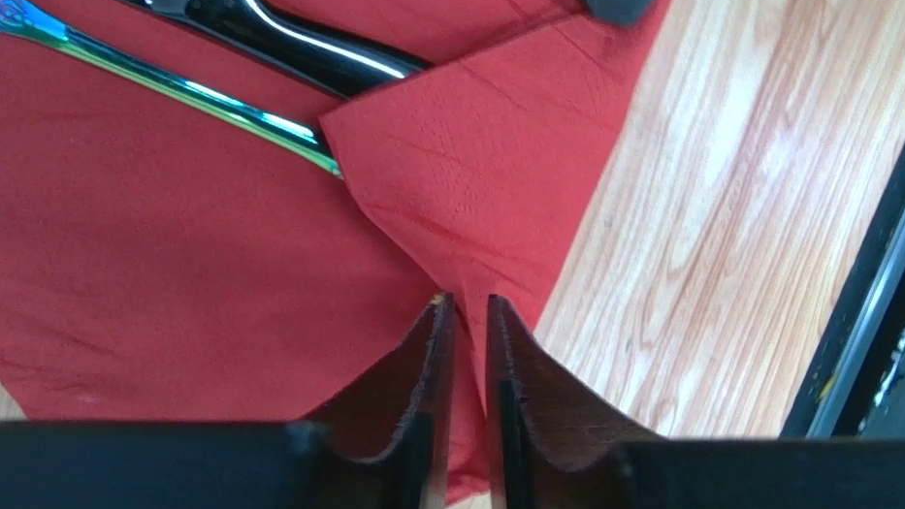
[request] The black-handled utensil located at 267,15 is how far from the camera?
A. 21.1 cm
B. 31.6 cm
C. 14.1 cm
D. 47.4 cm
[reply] C. 14.1 cm
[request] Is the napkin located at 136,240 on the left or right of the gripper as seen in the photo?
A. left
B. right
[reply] A. left
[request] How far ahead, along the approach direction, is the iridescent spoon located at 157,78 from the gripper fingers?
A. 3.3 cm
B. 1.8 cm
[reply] A. 3.3 cm
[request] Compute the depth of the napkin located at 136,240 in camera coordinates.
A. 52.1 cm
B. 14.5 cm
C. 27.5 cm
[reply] B. 14.5 cm
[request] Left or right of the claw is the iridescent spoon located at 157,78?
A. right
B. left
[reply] B. left
